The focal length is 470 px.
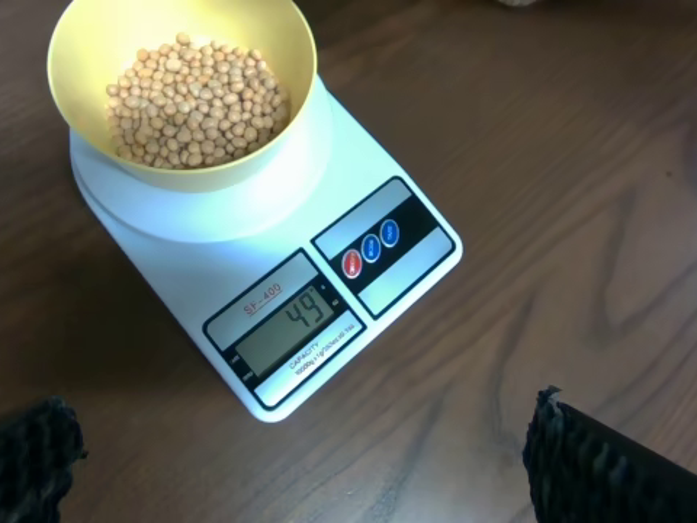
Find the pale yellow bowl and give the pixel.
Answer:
(292,118)

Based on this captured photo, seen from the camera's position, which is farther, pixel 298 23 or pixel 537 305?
pixel 537 305

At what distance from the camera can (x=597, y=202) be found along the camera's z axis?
32.5 centimetres

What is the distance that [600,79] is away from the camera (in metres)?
0.36

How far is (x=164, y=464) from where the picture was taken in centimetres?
22.6

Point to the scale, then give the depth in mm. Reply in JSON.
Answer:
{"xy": [180, 249], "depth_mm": 239}

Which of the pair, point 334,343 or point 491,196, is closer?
point 334,343

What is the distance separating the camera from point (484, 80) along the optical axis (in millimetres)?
343

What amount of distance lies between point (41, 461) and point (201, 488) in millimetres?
164

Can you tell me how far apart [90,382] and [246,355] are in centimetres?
8.2

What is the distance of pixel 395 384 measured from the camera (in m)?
0.26

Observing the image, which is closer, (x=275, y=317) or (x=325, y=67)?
(x=275, y=317)

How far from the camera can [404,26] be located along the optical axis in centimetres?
34.6

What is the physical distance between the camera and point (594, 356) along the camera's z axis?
28.8cm

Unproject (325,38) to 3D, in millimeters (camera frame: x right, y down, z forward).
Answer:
(-16, -156, 330)

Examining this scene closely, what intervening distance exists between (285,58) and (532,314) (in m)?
0.20

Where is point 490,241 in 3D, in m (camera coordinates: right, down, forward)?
(0.087, -0.012, 0.301)

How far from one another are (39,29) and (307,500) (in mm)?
332

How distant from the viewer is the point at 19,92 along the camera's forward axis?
0.27 m
